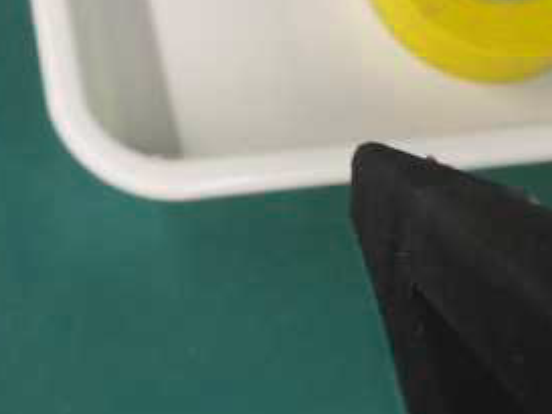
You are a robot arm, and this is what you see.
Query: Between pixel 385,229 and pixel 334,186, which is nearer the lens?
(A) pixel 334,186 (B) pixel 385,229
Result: (B)
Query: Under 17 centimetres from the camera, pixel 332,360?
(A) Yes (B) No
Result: (B)
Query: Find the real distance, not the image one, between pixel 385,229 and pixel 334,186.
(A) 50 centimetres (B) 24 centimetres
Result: (B)
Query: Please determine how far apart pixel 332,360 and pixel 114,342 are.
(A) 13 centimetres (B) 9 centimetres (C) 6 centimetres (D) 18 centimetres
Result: (C)
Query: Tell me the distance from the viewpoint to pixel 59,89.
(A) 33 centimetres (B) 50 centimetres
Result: (A)
